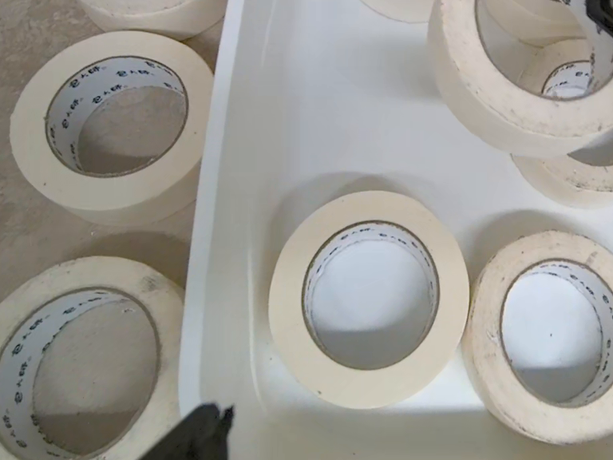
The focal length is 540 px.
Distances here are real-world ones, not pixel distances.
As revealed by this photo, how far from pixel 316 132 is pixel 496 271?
16.0 cm

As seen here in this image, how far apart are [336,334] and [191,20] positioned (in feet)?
0.76

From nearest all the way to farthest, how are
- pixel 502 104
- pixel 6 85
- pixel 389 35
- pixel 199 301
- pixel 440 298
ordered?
pixel 502 104
pixel 199 301
pixel 440 298
pixel 389 35
pixel 6 85

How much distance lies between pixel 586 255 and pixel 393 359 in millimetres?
137

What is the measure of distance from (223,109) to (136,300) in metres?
0.11

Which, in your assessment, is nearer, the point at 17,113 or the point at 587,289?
the point at 587,289

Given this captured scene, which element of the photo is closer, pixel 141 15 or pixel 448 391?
pixel 448 391

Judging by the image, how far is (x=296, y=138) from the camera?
1.298 feet

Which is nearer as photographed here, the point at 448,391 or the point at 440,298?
the point at 440,298

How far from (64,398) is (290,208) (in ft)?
0.50

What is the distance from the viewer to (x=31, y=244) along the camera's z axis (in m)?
0.41

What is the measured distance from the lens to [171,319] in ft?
1.12

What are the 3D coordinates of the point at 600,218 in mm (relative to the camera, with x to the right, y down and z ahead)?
(210, -4, 355)

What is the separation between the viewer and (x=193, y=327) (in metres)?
0.28

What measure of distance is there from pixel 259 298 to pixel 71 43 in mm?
232

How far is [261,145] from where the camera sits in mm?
363

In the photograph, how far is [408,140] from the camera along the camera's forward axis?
1.271 feet

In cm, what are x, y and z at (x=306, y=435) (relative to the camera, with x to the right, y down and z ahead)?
(0.5, 10.6, 34.1)

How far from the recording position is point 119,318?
38.7cm

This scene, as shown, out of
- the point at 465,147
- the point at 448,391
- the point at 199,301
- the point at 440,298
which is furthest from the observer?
the point at 465,147

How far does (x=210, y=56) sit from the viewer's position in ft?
1.40

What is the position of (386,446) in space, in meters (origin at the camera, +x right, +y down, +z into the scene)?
(0.050, 0.117, 0.339)

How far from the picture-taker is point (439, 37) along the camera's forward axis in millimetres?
241
